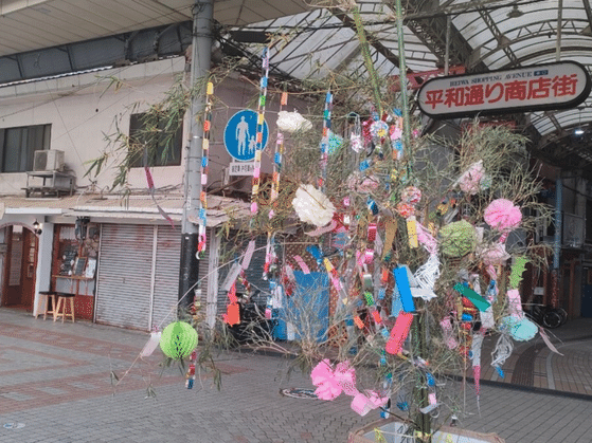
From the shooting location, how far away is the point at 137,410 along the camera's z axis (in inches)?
279

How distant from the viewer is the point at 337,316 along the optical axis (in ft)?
11.6

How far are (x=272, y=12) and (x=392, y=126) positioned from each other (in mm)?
9278

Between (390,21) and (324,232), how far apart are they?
53.2 inches

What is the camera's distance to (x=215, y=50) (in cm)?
1235

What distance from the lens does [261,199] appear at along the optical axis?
384 cm

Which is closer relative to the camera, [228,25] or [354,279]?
[354,279]

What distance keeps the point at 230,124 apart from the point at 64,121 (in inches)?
214

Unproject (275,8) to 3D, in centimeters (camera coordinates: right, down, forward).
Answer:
(-37, -391, 1200)

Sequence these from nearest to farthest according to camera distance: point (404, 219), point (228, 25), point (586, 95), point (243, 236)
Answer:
point (404, 219) < point (243, 236) < point (586, 95) < point (228, 25)

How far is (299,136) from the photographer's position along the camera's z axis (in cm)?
387

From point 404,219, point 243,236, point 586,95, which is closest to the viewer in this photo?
point 404,219

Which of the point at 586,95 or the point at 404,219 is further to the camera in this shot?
the point at 586,95

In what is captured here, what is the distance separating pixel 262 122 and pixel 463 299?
152 centimetres

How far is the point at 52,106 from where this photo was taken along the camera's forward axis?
1541cm

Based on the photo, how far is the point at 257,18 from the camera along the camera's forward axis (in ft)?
40.8

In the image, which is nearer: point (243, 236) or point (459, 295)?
point (459, 295)

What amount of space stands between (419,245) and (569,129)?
68.7 feet

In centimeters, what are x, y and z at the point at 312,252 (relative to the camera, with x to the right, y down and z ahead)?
(10, 18, 380)

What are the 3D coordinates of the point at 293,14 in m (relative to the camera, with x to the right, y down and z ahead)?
(-0.04, -3.82, 12.02)

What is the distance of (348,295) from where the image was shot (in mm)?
3593

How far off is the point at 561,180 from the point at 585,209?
15.2ft

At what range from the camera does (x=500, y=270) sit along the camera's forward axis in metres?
3.79
